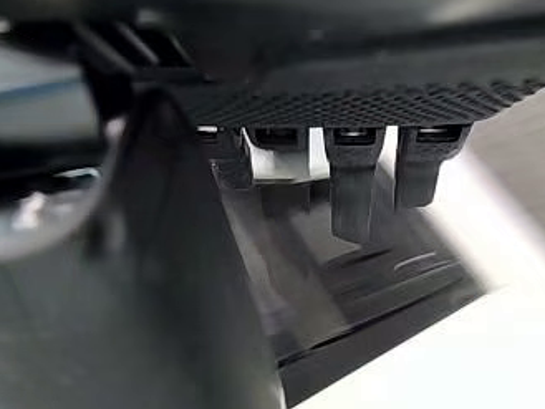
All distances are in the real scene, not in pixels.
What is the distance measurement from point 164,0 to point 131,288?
2.8 cm

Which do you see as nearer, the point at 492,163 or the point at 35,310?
the point at 35,310

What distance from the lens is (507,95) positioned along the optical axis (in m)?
0.070

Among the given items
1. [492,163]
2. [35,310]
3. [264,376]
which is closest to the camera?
[35,310]

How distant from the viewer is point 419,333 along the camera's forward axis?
30.4 cm

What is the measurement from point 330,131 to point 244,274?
43 millimetres

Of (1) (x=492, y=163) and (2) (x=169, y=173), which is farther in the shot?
(1) (x=492, y=163)

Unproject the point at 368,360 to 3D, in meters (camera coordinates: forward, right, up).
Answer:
(0.262, 0.053, -0.085)

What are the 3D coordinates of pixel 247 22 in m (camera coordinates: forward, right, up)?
(0.052, -0.002, 0.018)

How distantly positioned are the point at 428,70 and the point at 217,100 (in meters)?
0.027

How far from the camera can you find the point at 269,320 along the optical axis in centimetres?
24.5

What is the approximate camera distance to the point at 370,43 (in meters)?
0.054

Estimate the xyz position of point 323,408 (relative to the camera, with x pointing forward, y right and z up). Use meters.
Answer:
(0.221, 0.024, -0.095)

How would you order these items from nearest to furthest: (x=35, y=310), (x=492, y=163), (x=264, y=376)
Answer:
1. (x=35, y=310)
2. (x=264, y=376)
3. (x=492, y=163)

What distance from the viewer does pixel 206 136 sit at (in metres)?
0.103

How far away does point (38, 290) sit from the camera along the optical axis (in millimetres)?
47

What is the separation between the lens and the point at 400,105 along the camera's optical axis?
0.076m

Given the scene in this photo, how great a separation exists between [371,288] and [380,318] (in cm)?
2.4

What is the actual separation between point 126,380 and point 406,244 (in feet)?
1.151

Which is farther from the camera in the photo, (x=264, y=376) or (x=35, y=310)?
(x=264, y=376)

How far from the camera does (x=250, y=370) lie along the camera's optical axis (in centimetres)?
7.5

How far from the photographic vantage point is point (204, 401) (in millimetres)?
64

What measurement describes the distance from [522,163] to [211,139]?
534 millimetres
